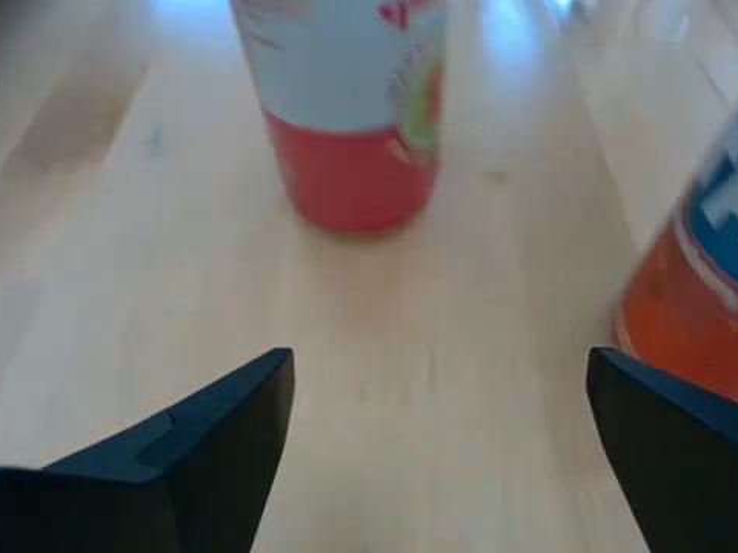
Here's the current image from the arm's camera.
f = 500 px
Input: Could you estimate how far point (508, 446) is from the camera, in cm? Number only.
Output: 15.3
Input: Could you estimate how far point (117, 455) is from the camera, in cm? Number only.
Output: 6.2
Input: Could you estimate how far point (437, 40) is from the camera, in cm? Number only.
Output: 15.1
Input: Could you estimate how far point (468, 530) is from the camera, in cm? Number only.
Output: 14.0
